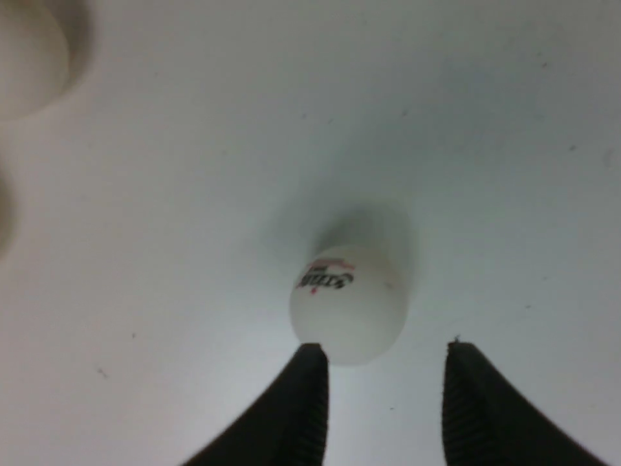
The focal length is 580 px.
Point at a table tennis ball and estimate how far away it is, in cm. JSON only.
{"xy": [348, 296], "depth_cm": 17.9}
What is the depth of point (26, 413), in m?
0.221
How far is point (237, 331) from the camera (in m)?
0.218
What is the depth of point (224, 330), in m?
0.218
